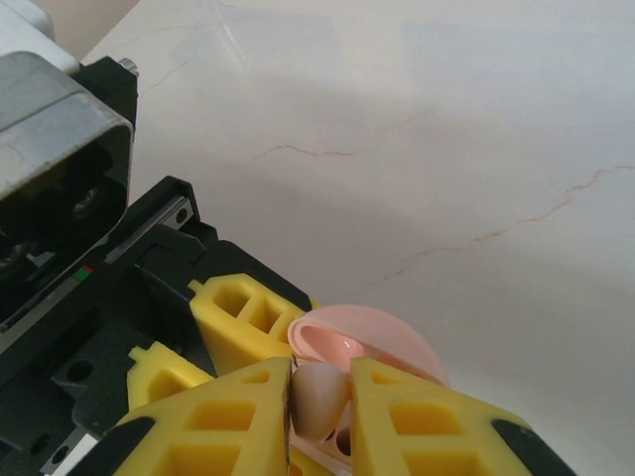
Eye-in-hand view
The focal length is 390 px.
Q1. Camera-to-pale pink earbud located at <319, 407> range? A rough figure will do. Tell me briefly.
A1. 82 mm.

Q2. How far into the scene is the spot at pixel <316, 228>, counting from the camera? A rough figure will do. Tell me briefly.
A2. Close to 286 mm.

Q3. which is nearer, the spot at pixel <434, 87> or the spot at pixel <202, 372>
Tell me briefly.
A3. The spot at pixel <202, 372> is in front.

Q4. Figure out whether the spot at pixel <311, 414> or the spot at pixel <107, 19> is nearer the camera. Tell me briefly.
A4. The spot at pixel <311, 414> is closest.

